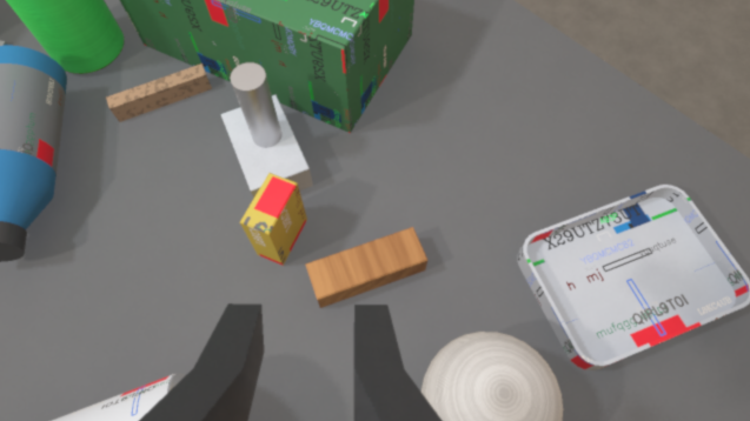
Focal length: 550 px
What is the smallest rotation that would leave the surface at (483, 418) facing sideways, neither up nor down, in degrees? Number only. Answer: 67
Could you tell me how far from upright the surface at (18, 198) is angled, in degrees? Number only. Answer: 29
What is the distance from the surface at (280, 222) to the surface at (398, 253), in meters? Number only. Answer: 0.070
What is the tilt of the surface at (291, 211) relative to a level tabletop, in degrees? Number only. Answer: 90
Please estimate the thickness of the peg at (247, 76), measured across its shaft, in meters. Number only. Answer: 0.019
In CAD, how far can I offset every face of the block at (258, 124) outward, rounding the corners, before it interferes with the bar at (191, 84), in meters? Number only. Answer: 0.042
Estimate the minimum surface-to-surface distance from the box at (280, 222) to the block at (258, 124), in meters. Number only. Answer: 0.009
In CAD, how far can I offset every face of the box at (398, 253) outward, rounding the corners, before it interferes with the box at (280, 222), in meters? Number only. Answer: 0.017
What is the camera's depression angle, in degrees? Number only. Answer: 65
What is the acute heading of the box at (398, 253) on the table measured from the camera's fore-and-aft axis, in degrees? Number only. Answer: 70
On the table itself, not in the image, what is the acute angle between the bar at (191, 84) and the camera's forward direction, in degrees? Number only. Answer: 66
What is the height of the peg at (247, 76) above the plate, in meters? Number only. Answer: 0.058
